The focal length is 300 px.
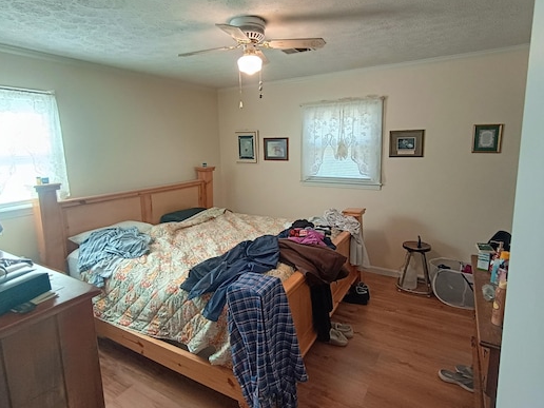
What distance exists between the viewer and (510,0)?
1794 millimetres

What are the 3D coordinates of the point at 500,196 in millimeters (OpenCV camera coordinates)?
(2271, -82, 3007)

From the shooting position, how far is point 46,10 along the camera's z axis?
1739mm

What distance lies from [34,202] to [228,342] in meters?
2.17

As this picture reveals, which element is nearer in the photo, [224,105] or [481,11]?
[481,11]

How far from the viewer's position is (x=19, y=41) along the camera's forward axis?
7.47 ft

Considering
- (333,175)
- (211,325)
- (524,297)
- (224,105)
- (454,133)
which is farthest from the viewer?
(224,105)

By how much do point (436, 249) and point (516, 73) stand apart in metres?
1.88

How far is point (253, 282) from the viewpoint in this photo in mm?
1700

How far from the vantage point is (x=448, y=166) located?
3.19 m

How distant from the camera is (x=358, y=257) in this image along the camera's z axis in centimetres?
301

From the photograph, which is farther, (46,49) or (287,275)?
(46,49)

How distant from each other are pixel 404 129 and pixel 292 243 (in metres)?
2.03

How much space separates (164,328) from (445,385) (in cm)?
189

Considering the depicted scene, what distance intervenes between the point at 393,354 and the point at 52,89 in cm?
374

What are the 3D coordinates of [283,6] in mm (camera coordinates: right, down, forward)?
(68, -1240, 1798)

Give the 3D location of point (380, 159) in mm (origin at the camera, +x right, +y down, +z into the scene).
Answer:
(1268, -530, 3498)

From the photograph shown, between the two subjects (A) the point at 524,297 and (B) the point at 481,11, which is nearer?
(A) the point at 524,297

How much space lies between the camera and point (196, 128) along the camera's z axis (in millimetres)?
4258

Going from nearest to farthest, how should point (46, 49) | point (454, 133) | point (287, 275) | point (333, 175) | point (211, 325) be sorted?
1. point (211, 325)
2. point (287, 275)
3. point (46, 49)
4. point (454, 133)
5. point (333, 175)

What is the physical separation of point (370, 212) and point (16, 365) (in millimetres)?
3436

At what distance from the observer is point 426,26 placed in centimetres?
220

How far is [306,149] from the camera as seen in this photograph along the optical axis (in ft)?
12.9
